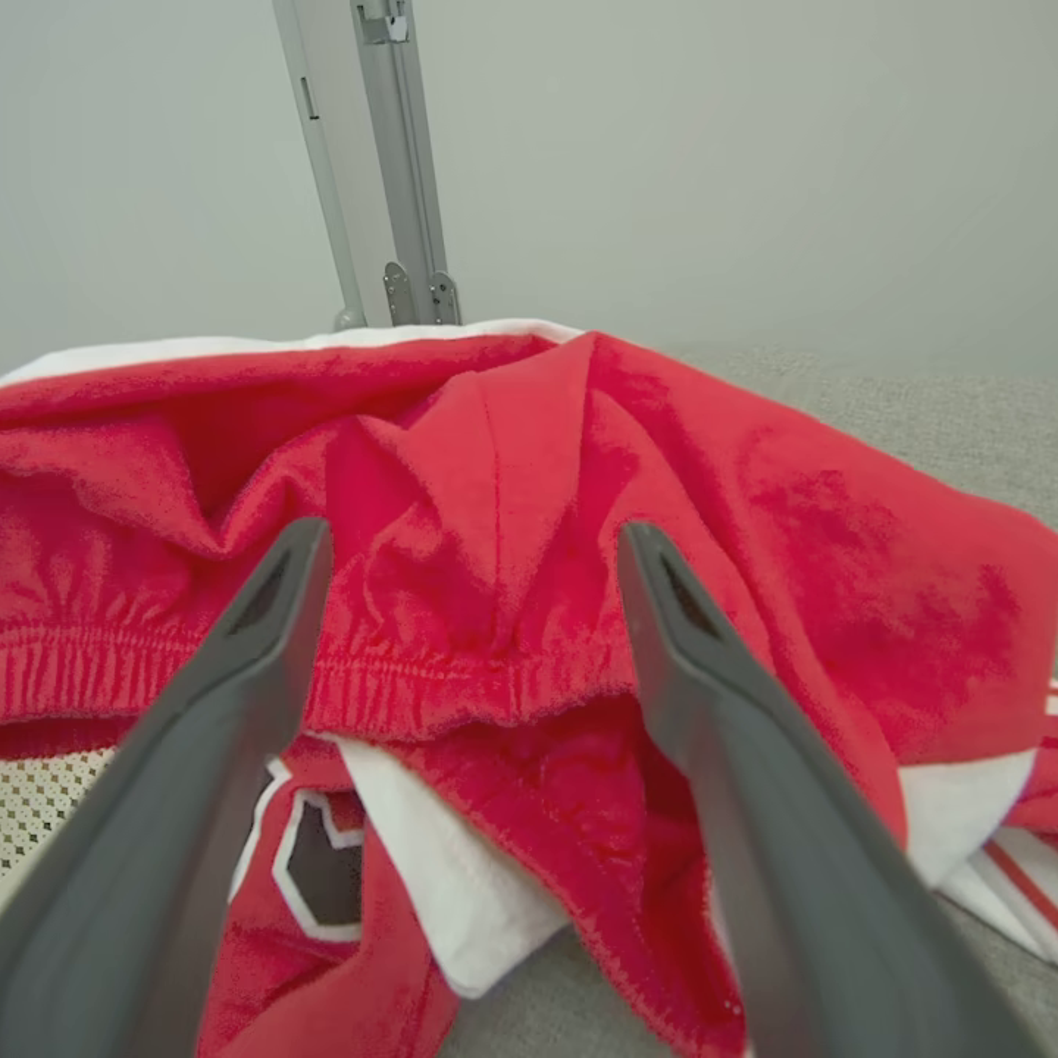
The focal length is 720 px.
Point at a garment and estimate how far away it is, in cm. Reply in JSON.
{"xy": [100, 487], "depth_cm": 12.9}
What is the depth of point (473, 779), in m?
0.135
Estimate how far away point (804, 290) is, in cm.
60.3
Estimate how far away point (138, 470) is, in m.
0.136
